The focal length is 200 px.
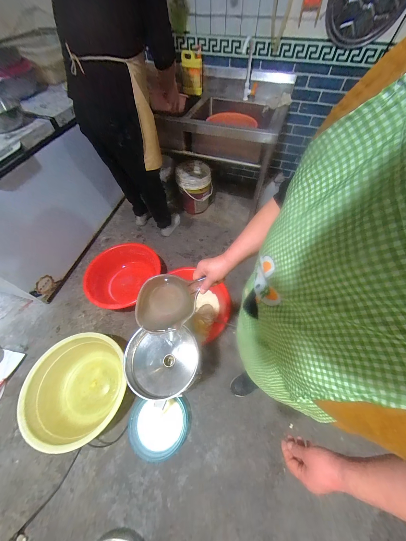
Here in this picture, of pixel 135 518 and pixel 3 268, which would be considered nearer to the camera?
pixel 135 518

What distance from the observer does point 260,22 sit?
54.28 inches

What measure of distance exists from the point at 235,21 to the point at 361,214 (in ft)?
6.872

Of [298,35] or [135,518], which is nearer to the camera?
[135,518]

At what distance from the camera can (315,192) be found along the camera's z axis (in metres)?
0.216

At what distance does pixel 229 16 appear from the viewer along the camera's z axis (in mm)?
1336

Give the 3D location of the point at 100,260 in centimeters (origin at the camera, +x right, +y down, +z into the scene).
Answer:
(-72.6, -7.2, 140.3)

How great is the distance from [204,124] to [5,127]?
1.087 m

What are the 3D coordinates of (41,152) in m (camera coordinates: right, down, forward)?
(-0.862, -0.633, 1.054)

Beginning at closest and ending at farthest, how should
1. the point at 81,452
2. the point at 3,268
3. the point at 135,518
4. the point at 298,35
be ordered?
1. the point at 135,518
2. the point at 81,452
3. the point at 3,268
4. the point at 298,35

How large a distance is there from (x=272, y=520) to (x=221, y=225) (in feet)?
6.114

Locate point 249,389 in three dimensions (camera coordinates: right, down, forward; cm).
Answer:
(26.2, 66.9, 110.5)

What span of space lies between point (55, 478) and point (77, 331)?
2.341 ft

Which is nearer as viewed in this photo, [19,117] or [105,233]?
[19,117]

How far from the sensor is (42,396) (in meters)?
1.091

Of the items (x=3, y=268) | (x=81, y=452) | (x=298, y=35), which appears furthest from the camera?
(x=298, y=35)

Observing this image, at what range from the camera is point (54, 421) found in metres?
1.086

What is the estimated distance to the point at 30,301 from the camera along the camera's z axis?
1.427 meters

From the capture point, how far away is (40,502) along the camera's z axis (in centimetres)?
90.1

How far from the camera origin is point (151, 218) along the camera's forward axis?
1.800 metres

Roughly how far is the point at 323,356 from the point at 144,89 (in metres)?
1.318

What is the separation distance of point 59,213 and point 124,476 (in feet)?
5.141

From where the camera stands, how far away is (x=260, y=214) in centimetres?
44.8
